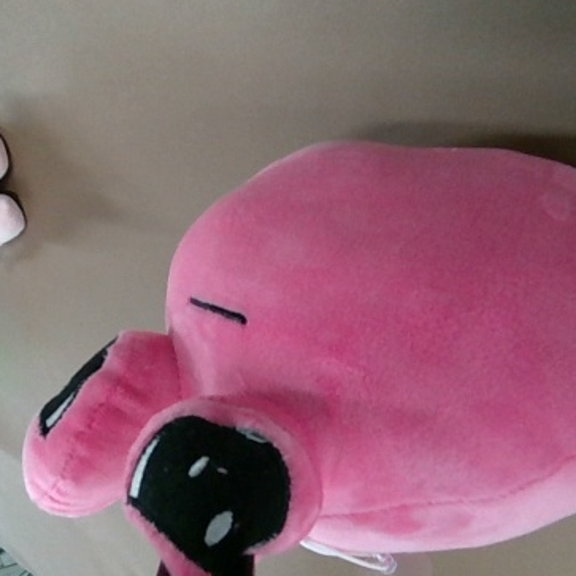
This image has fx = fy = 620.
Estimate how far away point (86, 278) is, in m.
0.508
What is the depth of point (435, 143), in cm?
27.3
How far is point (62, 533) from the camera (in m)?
0.849
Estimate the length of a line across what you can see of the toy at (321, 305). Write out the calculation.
Real size ~ 12.8 cm
Endpoints: (260, 172), (432, 549)
Size in the image = sqrt((432 - 260)**2 + (549 - 172)**2) = 414 px
